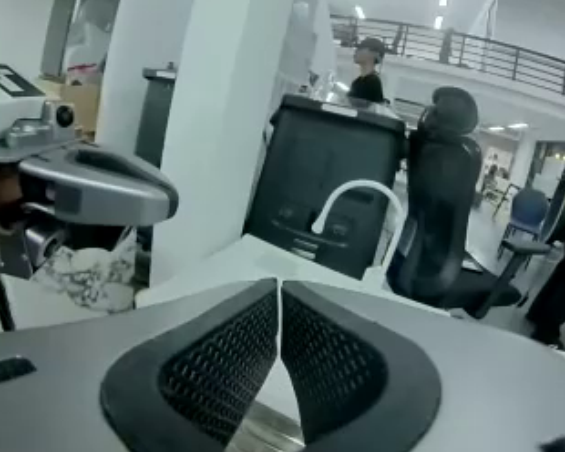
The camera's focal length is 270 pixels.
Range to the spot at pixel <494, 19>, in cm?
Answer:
382.1 centimetres
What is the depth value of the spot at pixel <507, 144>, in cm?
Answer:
500.3 centimetres
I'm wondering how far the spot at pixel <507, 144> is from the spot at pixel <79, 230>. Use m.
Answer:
7.266 metres
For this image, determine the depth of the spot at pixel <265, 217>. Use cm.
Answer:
118.3 centimetres
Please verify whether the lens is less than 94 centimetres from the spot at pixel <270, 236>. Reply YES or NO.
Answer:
NO
